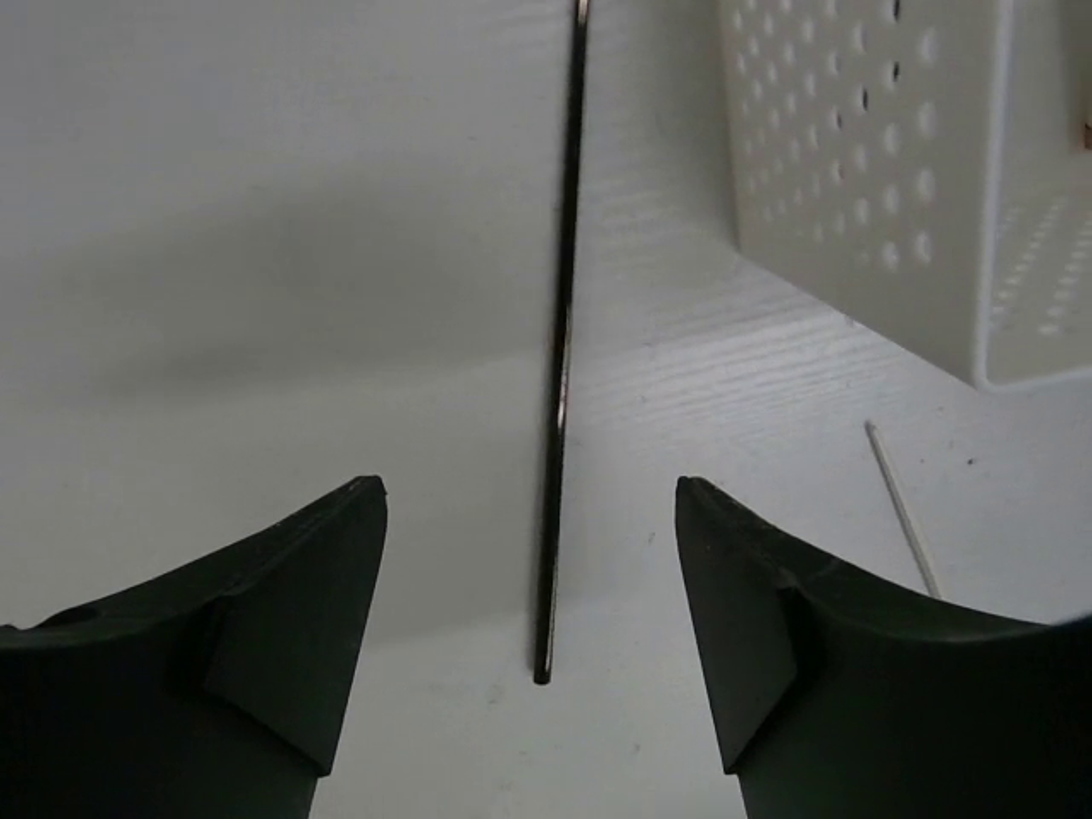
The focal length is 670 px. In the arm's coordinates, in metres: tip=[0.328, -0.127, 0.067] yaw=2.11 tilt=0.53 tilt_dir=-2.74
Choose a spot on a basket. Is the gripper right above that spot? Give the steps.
Basket: pixel (911, 162)
Where the gripper would land: (516, 407)
Error right in the picture ≈ 0.059 m
Error up in the picture ≈ 0.069 m
Picture right, in the arm's axes = (cos(yaw), sin(yaw)) = (cos(2.11), sin(2.11)) = (-0.513, 0.858)
Picture up, in the arm's axes = (-sin(yaw), cos(yaw)) = (-0.858, -0.513)
Move = error right × picture right + error up × picture up = 0.059 × (-0.513, 0.858) + 0.069 × (-0.858, -0.513) = (-0.089, 0.015) m
Target = tip + move = (0.328, -0.127) + (-0.089, 0.015) = (0.239, -0.112) m
Distance to move = √((-0.089)² + 0.015²) = 0.090 m
Lined up (within 0.02 m)? 0.090 ≥ 0.02, so no
